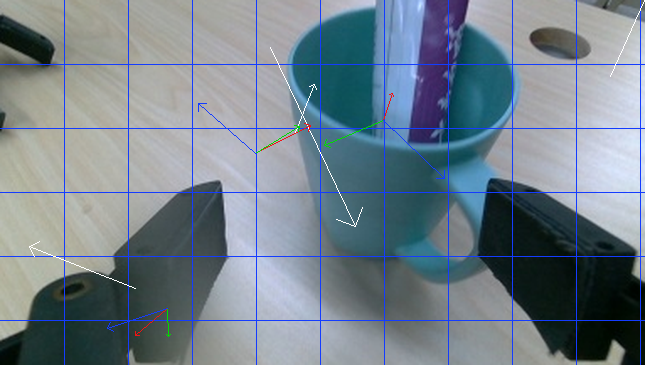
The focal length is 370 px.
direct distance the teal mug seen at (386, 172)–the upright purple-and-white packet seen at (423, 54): 5.4 centimetres
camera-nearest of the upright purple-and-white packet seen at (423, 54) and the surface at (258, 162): The upright purple-and-white packet seen at (423, 54)
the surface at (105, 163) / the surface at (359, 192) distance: 19.2 centimetres
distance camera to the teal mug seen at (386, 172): 12.6 centimetres
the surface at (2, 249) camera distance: 20.7 centimetres
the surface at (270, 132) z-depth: 25.9 centimetres
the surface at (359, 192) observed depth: 14.3 centimetres
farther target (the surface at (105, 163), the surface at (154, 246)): The surface at (105, 163)
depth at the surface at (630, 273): 6.4 centimetres
